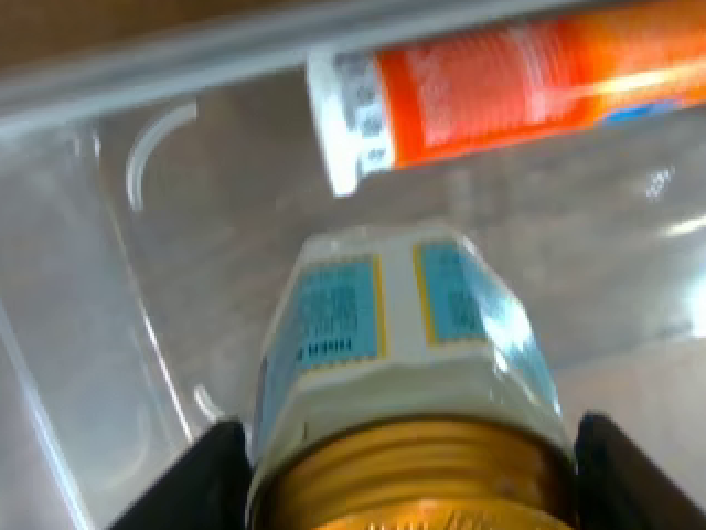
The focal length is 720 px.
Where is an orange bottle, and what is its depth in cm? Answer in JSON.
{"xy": [448, 98], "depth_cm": 15.8}
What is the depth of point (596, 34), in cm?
16.3
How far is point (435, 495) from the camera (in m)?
0.07
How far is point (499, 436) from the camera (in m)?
0.07
